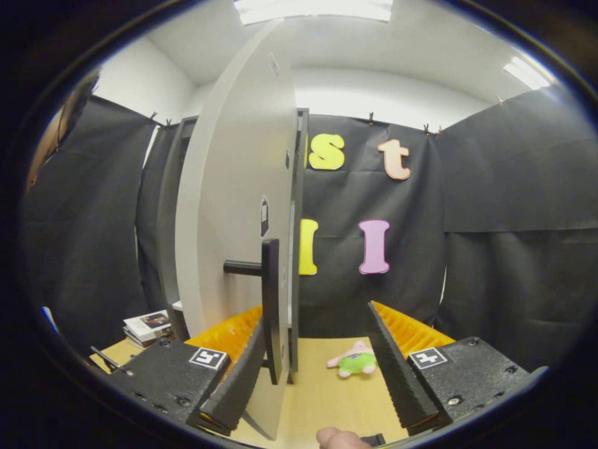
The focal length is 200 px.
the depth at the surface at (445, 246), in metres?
0.841 m
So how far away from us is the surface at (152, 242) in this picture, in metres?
0.953 m
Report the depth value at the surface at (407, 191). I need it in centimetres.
88.4 cm
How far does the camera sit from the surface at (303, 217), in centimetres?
93.8 cm
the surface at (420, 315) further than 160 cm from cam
no
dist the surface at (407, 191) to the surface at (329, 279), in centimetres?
62.8 cm
